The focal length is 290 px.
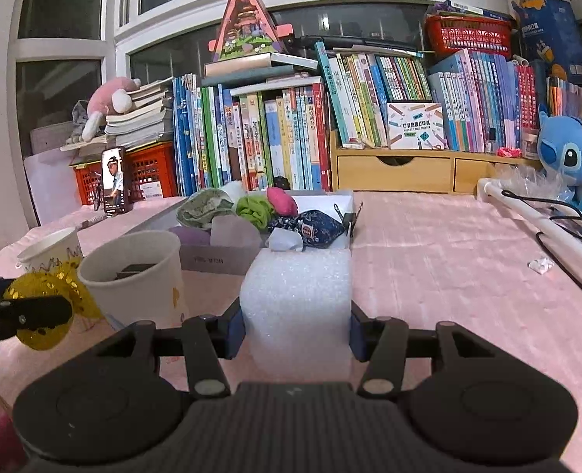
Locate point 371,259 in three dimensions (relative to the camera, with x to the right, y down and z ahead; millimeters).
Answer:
(90, 25, 316)

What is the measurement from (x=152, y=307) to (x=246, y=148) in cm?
52.8

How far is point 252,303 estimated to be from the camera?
0.120 m

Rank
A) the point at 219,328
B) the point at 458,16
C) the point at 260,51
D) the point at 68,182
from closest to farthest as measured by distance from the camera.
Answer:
the point at 219,328 < the point at 458,16 < the point at 260,51 < the point at 68,182

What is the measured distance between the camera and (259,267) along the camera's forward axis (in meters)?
0.133

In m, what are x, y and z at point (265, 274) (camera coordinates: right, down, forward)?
(-0.011, 0.017, 0.128)

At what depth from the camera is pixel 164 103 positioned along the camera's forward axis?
1.849 feet

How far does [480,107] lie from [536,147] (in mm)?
150

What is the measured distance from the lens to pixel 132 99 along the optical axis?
23.41 inches

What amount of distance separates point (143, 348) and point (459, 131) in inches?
24.42

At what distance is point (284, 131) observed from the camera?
60.7 cm

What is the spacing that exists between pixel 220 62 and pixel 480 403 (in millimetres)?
716

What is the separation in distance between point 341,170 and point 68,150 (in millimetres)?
776

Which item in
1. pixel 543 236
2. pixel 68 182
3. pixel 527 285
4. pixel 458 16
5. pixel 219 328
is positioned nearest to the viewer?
pixel 219 328

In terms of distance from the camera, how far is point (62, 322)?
0.128m

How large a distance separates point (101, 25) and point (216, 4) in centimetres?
46.7

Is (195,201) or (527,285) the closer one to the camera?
(527,285)

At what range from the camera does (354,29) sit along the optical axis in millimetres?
661

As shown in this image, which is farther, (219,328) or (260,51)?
(260,51)

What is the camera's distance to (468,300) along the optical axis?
8.76 inches

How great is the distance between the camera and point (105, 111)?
1.953 feet

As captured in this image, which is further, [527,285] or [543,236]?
[543,236]

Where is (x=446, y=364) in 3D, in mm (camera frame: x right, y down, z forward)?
(37, 31, 57)
